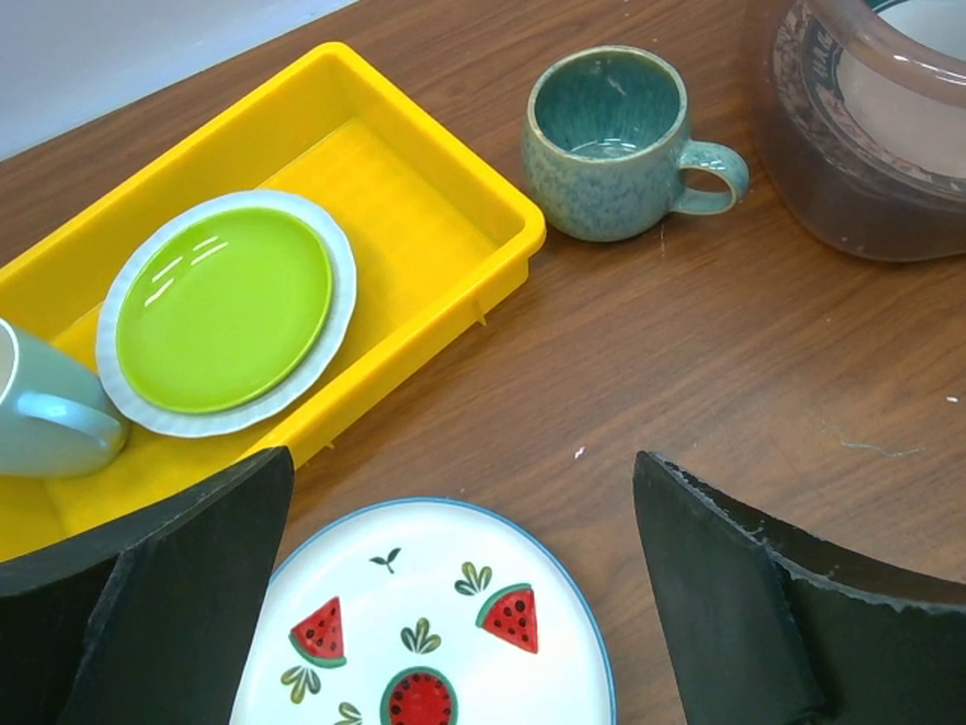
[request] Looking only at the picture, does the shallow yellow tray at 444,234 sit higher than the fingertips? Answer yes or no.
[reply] Yes.
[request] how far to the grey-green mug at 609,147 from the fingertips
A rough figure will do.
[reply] ~13 inches.
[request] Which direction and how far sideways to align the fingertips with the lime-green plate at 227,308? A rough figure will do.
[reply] Left: 7 inches.
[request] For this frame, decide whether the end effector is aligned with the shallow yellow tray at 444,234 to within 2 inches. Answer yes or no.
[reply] No.
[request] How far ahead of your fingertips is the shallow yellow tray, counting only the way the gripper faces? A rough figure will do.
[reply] ~11 inches.
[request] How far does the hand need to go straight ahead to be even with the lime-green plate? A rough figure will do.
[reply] ~8 inches.
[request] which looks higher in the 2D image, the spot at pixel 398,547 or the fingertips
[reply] The fingertips.
